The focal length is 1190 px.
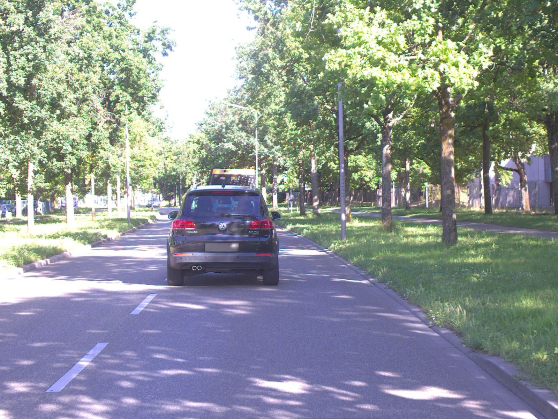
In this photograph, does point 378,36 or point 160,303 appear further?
point 378,36

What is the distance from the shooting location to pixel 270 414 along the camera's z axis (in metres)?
8.38

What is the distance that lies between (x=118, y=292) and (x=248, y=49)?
103ft

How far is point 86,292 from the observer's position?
1971 cm

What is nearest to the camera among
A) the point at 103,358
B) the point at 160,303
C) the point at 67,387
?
the point at 67,387

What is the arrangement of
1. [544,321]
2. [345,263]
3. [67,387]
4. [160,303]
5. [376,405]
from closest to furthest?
[376,405], [67,387], [544,321], [160,303], [345,263]

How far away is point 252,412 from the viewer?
8382 millimetres

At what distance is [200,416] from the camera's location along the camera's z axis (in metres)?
8.31

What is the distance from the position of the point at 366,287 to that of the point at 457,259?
5.21 meters

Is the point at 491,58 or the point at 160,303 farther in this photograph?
the point at 491,58

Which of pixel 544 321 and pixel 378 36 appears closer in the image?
pixel 544 321

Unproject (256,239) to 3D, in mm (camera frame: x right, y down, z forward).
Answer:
(-357, 459, 18549)

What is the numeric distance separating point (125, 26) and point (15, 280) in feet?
116

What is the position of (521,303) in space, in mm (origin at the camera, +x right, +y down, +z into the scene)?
(2895, 1121, 14237)

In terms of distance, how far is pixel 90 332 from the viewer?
1366cm

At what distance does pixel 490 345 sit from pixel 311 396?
259 cm

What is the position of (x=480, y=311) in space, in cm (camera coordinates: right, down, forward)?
(237, 119, 1407)

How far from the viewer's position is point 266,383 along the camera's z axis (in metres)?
9.76

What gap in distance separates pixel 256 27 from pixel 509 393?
33.0m

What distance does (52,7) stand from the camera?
108 ft

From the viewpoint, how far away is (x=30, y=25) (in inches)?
1268

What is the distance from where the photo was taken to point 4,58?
26.8m

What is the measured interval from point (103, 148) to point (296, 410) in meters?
51.9
